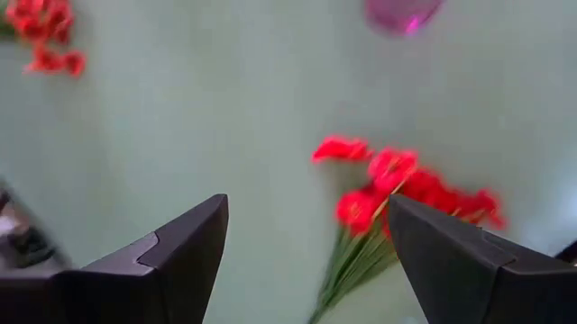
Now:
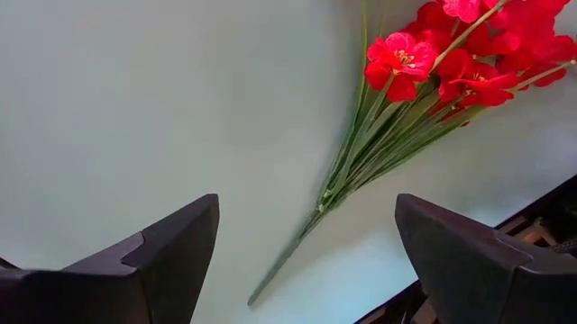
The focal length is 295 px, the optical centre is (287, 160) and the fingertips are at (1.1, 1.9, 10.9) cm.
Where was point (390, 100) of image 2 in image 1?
[355, 234]
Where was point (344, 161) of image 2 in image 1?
[333, 273]
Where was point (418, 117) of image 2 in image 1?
[377, 246]
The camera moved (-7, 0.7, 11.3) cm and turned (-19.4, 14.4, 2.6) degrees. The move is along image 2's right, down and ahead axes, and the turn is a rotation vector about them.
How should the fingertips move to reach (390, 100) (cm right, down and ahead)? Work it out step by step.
Same point in image 1: (355, 234)
Lens distortion: small
Corrected for the turn = (355, 234) rotated by (19.4, -14.4, -2.6) degrees = (279, 130)
Parallax in x = 279 - 390 = -111 px
Pixels from centre = 279 - 287 = -8 px
Depth = (focal length * move right - pixels from centre * move ahead) / parallax = (295 * (-7) - (-8) * 11.3) / (-111) = (-2065 - (-90.4)) / (-111) = -1974.6 / (-111) = 17.8 cm
Right of the camera = (x - centre x) * depth / focal length = (390 - 287) * 17.8 / 295 = 6.2 cm
Down from the camera = (y - centre y) * depth / focal length = (100 - 160) * 17.8 / 295 = -3.6 cm
Offset = (right, down, depth) - fingertips = (6.2, -3.6, 17.8) - (1.1, 1.9, 10.9) = (5.1, -5.5, 6.9) cm
Would closing now pinch that exact spot? no
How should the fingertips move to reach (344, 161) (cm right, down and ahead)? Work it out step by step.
Same point in image 1: (333, 273)
Lens distortion: small
Corrected for the turn = (333, 273) rotated by (19.4, -14.4, -2.6) degrees = (260, 167)
Parallax in x = 260 - 344 = -84 px
Pixels from centre = 260 - 287 = -27 px
Depth = (focal length * move right - pixels from centre * move ahead) / parallax = (295 * (-7) - (-27) * 11.3) / (-84) = (-2065 - (-305.1)) / (-84) = -1759.9 / (-84) = 21.0 cm
Right of the camera = (x - centre x) * depth / focal length = (344 - 287) * 21.0 / 295 = 4.1 cm
Down from the camera = (y - centre y) * depth / focal length = (161 - 160) * 21.0 / 295 = 0.1 cm
Offset = (right, down, depth) - fingertips = (4.1, 0.1, 21.0) - (1.1, 1.9, 10.9) = (3.0, -1.8, 10.1) cm
Would closing now pinch that exact spot? no
